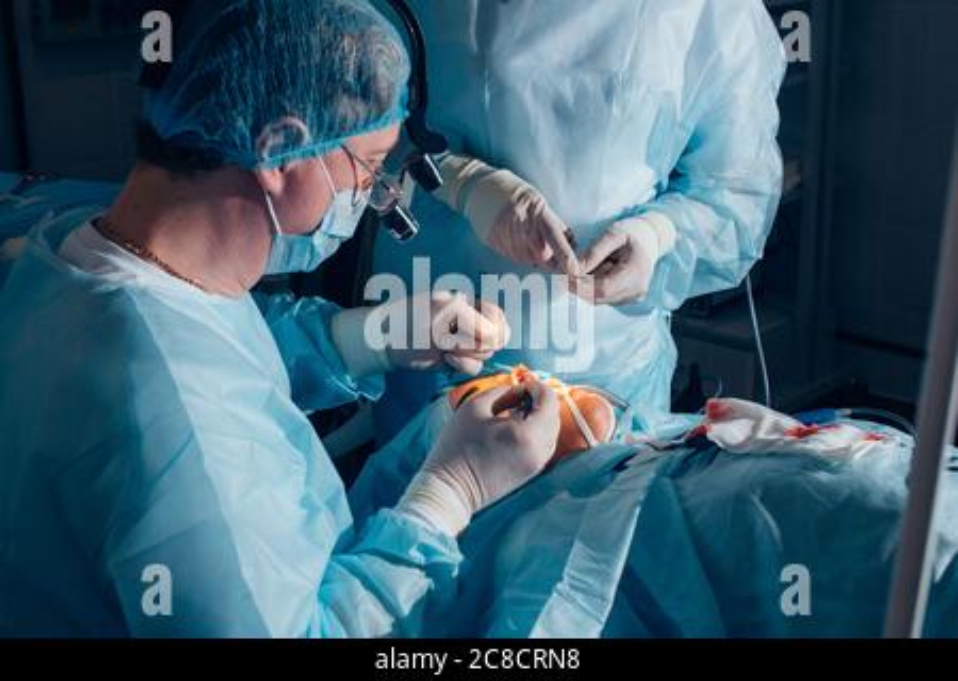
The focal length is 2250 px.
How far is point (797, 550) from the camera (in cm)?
174.7
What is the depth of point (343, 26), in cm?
171.6
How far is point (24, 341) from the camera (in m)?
1.685
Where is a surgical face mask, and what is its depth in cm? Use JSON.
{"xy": [320, 239], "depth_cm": 184.1}
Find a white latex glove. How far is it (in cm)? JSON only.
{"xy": [420, 335], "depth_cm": 205.1}
